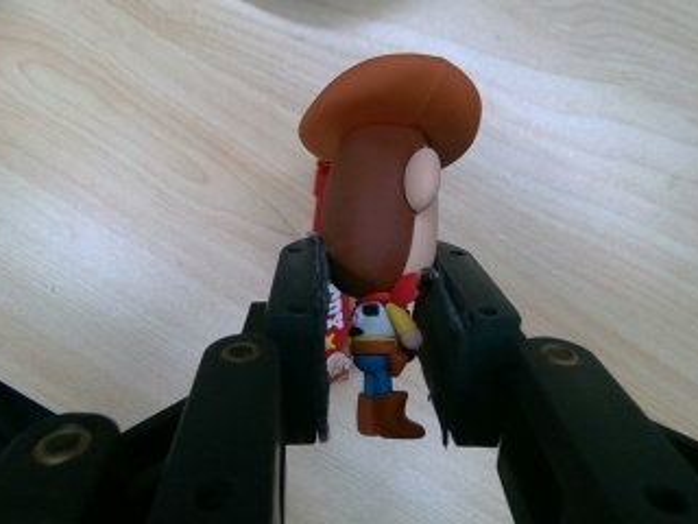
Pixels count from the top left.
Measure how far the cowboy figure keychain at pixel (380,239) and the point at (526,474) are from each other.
4.9 centimeters
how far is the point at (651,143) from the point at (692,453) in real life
19.4 centimeters
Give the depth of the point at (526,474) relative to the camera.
7.1 centimeters
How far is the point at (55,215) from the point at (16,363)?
7.5 centimeters
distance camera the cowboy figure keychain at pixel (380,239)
9.7 centimeters
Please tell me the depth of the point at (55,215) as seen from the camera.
22.0 centimeters
